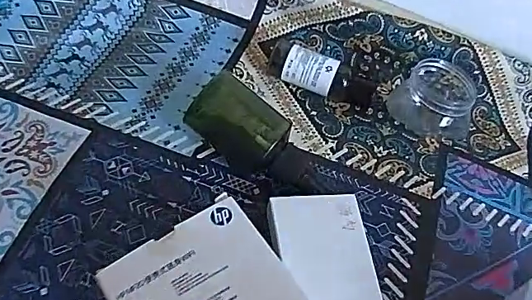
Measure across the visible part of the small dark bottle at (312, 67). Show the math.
Real size ≈ 7.4 cm
Opposite edges: (271, 56), (378, 86)
Size in pixels = √((378 − 271)² + (86 − 56)²) = 111 px
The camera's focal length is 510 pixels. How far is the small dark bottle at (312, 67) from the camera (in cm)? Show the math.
Depth = focal length × real size ÷ size in pixels = 510 × 7.4 ÷ 111 = 34.0 cm
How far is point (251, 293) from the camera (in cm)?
20.7
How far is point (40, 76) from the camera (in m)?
0.313
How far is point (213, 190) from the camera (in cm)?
28.5
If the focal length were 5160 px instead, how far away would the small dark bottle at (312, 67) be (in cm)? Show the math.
Depth = focal length × real size ÷ size in pixels = 5160 × 7.4 ÷ 111 = 344.0 cm
